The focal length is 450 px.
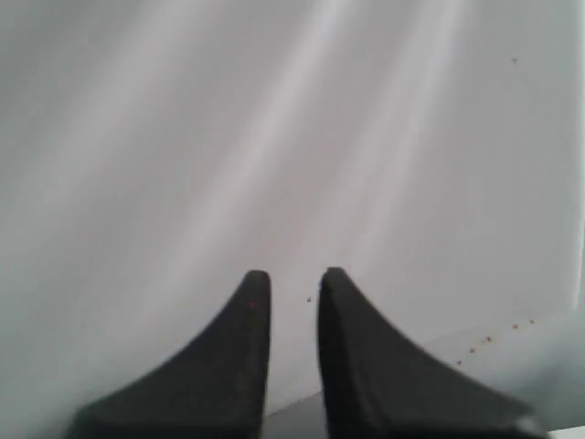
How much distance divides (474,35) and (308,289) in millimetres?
382

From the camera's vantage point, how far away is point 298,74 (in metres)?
0.531

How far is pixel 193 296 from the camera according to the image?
22.13 inches

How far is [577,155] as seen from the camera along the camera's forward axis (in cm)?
60.3

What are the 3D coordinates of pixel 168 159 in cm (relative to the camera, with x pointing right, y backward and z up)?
(-14.0, -51.7, 4.6)

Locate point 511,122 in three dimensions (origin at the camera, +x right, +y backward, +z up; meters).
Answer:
(0.279, -0.574, 0.098)

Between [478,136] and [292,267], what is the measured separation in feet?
0.936

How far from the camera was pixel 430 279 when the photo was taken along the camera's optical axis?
2.015 feet

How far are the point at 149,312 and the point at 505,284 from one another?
0.484 m

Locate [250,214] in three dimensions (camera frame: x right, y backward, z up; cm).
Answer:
(-4.8, -53.9, -1.8)

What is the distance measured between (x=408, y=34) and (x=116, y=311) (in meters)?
0.490

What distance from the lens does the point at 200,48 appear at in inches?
20.16

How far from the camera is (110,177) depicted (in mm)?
510

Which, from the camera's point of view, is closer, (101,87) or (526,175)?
(101,87)

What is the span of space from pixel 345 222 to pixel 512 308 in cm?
30.0

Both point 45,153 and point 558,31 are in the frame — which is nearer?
point 45,153

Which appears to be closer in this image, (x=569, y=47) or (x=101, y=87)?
(x=101, y=87)

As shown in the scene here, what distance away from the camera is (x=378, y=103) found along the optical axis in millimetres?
548

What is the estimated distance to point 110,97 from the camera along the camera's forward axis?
499mm

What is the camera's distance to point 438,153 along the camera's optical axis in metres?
0.561

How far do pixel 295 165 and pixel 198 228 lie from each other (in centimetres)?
13.7
